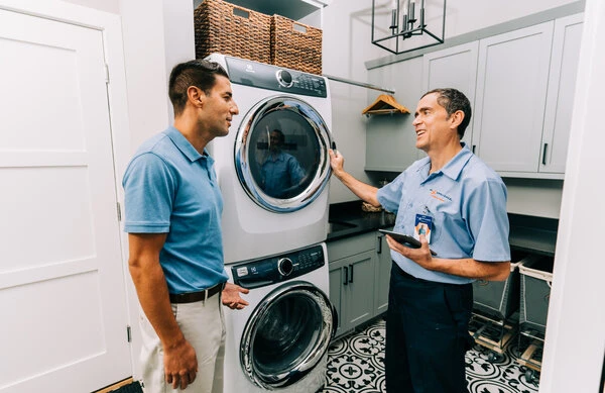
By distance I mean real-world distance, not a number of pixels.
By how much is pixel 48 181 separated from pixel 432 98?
2119mm

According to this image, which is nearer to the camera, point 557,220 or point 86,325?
point 86,325

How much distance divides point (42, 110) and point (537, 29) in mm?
3156

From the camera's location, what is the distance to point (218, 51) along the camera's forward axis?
1458 millimetres

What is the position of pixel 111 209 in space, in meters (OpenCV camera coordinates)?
(-1.22, 0.08, 1.93)

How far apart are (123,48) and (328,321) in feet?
6.71

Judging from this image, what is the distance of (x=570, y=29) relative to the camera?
6.43ft

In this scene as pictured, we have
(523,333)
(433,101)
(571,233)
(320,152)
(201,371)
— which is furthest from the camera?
(523,333)

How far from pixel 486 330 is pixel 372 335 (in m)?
0.96

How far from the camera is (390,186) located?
1.74m

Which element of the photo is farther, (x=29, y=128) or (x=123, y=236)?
(x=123, y=236)

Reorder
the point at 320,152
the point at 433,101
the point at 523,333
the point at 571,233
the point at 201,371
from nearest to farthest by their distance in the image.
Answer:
the point at 571,233
the point at 201,371
the point at 433,101
the point at 320,152
the point at 523,333

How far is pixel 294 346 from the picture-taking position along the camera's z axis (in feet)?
5.77

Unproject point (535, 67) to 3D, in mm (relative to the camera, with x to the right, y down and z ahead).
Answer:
(1634, -903, 2115)

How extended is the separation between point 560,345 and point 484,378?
2243 millimetres

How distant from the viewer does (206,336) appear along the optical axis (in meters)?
1.11

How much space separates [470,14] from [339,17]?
1191mm

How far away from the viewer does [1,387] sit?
1.67 meters

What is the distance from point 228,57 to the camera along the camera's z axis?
53.5 inches

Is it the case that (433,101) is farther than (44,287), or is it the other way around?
(44,287)

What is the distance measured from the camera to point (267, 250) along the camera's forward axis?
1533mm

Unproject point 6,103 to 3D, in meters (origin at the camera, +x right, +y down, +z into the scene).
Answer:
(-1.55, -0.48, 1.58)

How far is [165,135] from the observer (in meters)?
1.03
